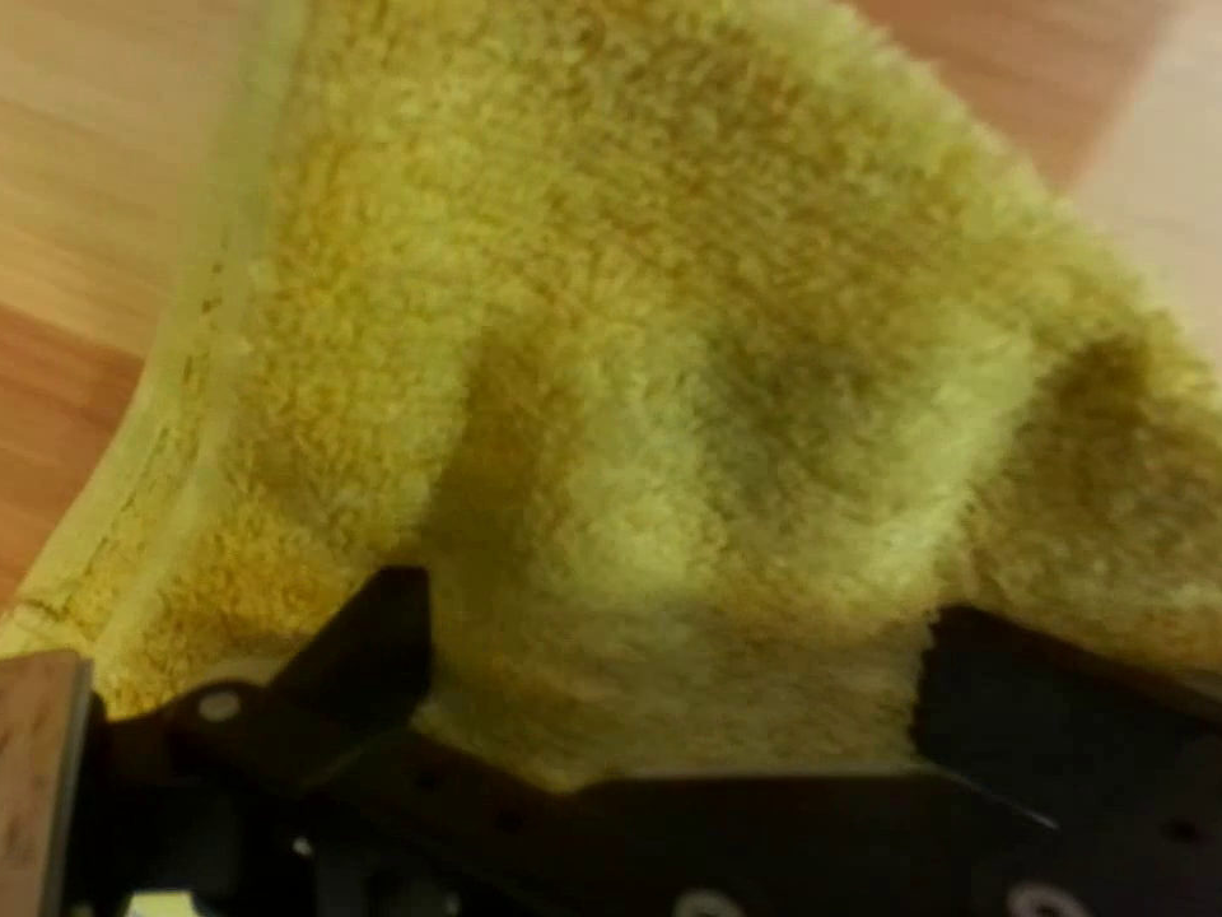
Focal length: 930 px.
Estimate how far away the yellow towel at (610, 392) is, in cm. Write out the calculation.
Physical span ≈ 14.2 cm
Opposite edges: (138, 392), (1217, 392)
Span in pixels = 1217 − 138 = 1079 px
Depth = focal length × physical span ÷ span in pixels = 930 × 14.2 ÷ 1079 = 12.2 cm
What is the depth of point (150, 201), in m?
0.135
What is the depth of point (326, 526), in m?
0.139
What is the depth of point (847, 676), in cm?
13.2
